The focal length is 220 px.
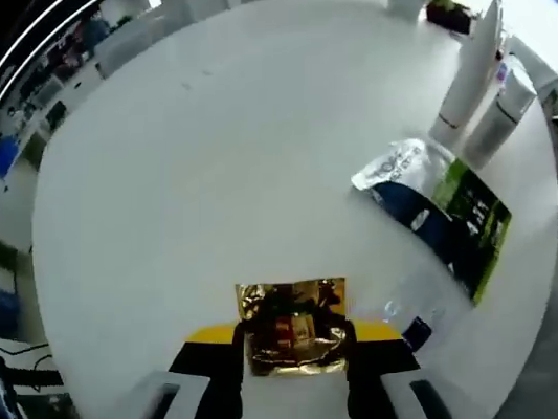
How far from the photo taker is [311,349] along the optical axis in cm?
10.3

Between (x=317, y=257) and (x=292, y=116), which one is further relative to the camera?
(x=292, y=116)

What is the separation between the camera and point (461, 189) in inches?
6.28

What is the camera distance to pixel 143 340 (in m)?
0.142

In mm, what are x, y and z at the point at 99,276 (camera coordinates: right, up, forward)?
(-196, -66, 175)

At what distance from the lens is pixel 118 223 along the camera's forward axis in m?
0.199

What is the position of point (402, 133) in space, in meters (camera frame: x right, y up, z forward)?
(0.129, 0.083, 0.200)

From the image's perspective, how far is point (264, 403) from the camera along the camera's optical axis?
11.4 cm

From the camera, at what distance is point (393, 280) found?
142 mm

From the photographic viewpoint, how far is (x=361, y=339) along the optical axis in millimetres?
74

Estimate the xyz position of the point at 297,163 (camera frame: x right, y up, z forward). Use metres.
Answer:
(0.017, 0.041, 0.196)

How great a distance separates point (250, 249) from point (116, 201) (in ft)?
0.602

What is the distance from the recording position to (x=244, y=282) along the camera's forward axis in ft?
0.513

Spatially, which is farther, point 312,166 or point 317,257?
point 312,166

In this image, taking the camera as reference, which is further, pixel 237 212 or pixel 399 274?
pixel 237 212

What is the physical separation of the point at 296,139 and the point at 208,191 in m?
0.096

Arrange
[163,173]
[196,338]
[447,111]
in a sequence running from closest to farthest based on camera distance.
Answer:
[196,338]
[447,111]
[163,173]

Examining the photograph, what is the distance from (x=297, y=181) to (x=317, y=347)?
13.0 centimetres

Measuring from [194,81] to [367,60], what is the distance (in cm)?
28.2

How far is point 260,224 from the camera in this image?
17.4 cm

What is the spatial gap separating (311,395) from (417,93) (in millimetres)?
358

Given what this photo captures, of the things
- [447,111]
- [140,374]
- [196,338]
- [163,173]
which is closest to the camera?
[196,338]

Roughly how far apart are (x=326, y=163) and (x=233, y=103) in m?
0.147
